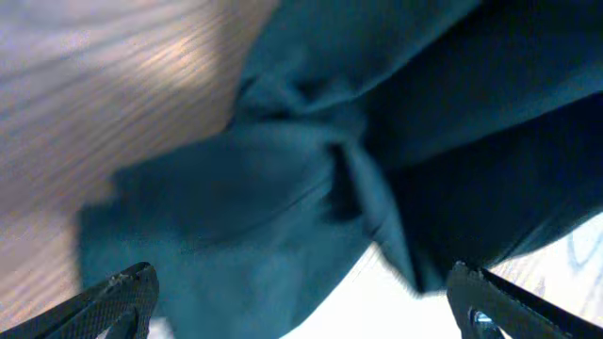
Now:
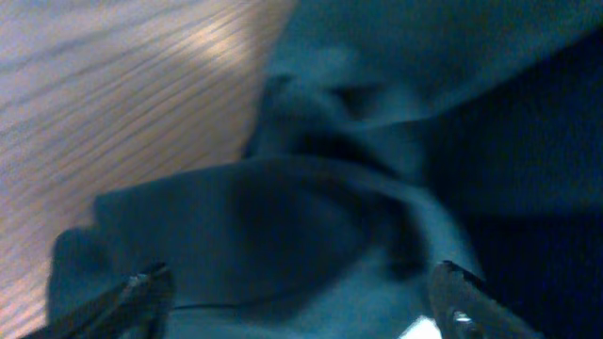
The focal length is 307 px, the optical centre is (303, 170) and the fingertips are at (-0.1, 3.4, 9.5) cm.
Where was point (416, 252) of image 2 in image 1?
[352, 200]
